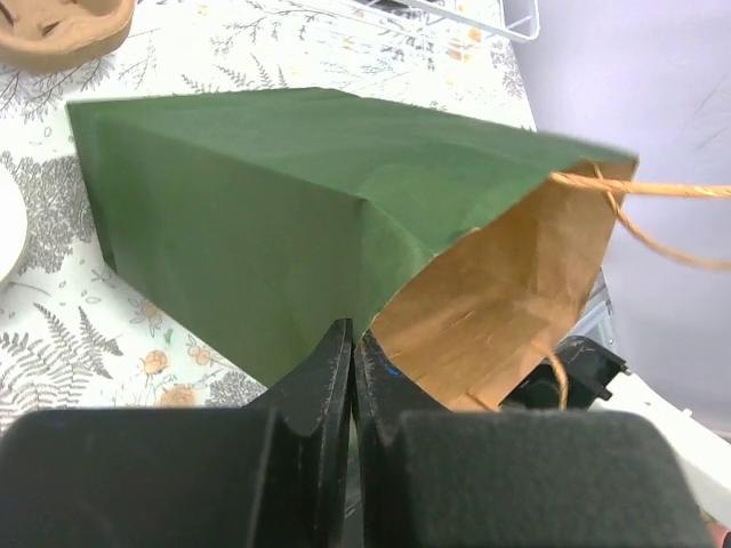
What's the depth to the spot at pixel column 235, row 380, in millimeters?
Its depth is about 401 mm.
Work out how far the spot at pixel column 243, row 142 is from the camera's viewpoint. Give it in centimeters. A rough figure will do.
That's 19 cm.
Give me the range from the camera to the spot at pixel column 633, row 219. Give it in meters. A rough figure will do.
Somewhere near 0.65 m.
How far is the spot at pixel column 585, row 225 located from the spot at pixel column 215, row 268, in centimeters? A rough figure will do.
Best guess: 23 cm.
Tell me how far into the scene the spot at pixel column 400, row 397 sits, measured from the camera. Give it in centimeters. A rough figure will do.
The spot at pixel column 400, row 397 sits about 8 cm away.
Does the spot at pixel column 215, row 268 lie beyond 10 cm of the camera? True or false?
true
